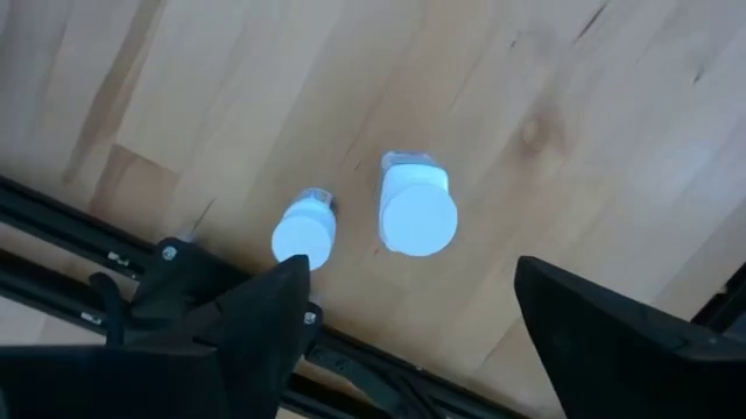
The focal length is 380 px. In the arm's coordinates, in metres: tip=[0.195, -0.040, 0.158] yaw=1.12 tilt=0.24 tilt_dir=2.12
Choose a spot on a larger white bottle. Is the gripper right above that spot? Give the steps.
Larger white bottle: at (416, 215)
Going straight down, the gripper lands at: (360, 205)
Error right in the picture ≈ 0.021 m
Error up in the picture ≈ 0.005 m (measured in the arm's xy plane; from this camera angle, the point appears below the landing spot)
Picture right, in the arm's axes = (cos(yaw), sin(yaw)) = (cos(1.12), sin(1.12)) = (0.436, 0.900)
Picture up, in the arm's axes = (-sin(yaw), cos(yaw)) = (-0.900, 0.436)
Move = error right × picture right + error up × picture up = 0.021 × (0.436, 0.900) + 0.005 × (-0.900, 0.436) = (0.005, 0.021) m
Target = tip + move = (0.195, -0.040) + (0.005, 0.021) = (0.200, -0.019) m
Length of the move = √(0.005² + 0.021²) = 0.022 m
Lined up (within 0.02 m)? 0.022 ≥ 0.02, so no
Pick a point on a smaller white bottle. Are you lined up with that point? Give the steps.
Smaller white bottle: at (304, 233)
Going straight down, the gripper lands at: (360, 205)
Error right in the picture ≈ -0.037 m
Error up in the picture ≈ -0.007 m
Picture right, in the arm's axes = (cos(yaw), sin(yaw)) = (cos(1.12), sin(1.12)) = (0.436, 0.900)
Picture up, in the arm's axes = (-sin(yaw), cos(yaw)) = (-0.900, 0.436)
Move = error right × picture right + error up × picture up = -0.037 × (0.436, 0.900) + (-0.007) × (-0.900, 0.436) = (-0.010, -0.036) m
Target = tip + move = (0.195, -0.040) + (-0.010, -0.036) = (0.185, -0.076) m
Length of the move = √((-0.010)² + (-0.036)²) = 0.037 m
Lined up (within 0.02 m)? 0.037 ≥ 0.02, so no
